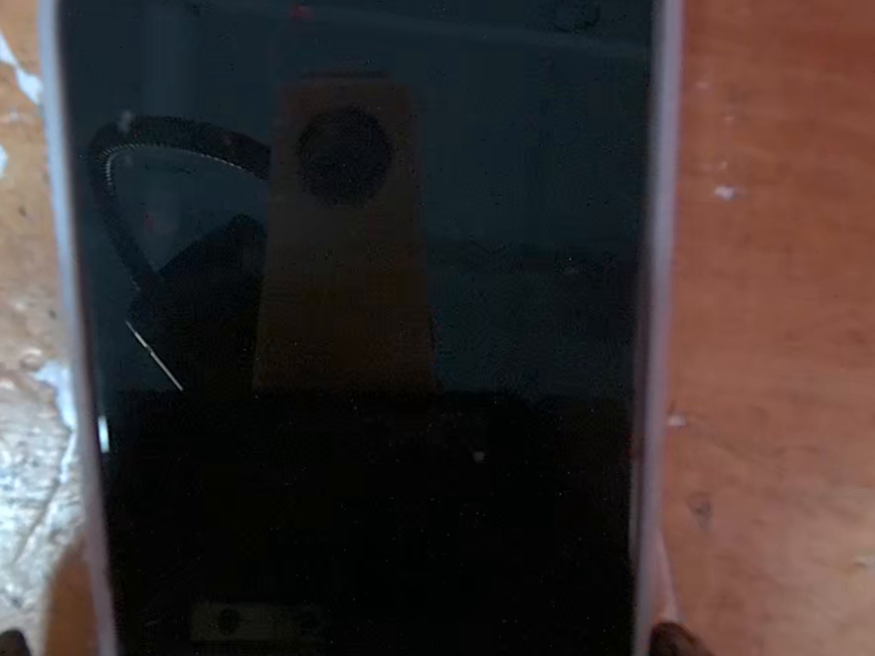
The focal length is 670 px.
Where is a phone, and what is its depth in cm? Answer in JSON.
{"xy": [360, 71], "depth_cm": 8.6}
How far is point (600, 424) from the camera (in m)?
0.09
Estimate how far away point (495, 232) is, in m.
0.09
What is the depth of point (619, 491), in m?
0.10
